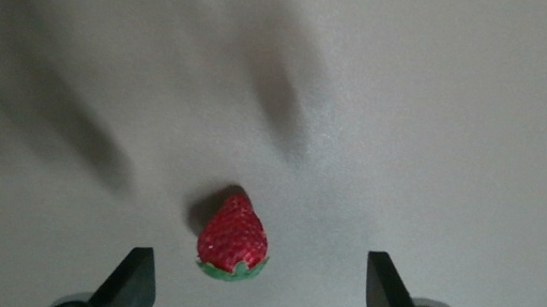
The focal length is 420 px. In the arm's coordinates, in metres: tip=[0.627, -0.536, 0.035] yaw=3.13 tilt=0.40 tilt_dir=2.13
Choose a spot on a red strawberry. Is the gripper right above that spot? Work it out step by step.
Red strawberry: at (232, 241)
Going straight down, the gripper lands at: (255, 254)
Offset right in the image ~ -0.008 m
Offset up in the image ~ 0.006 m
Image right, in the arm's axes = (cos(yaw), sin(yaw)) = (cos(3.13), sin(3.13)) = (-1.000, 0.012)
Image up, in the arm's axes = (-sin(yaw), cos(yaw)) = (-0.012, -1.000)
Move = offset right * image right + offset up * image up = -0.008 * (-1.000, 0.012) + 0.006 * (-0.012, -1.000) = (0.008, -0.006) m
Goal = tip + move = (0.627, -0.536) + (0.008, -0.006) = (0.635, -0.542) m
Length of the move = sqrt(0.008**2 + (-0.006)**2) = 0.010 m
Lined up (within 0.02 m)? 0.010 < 0.02, so yes
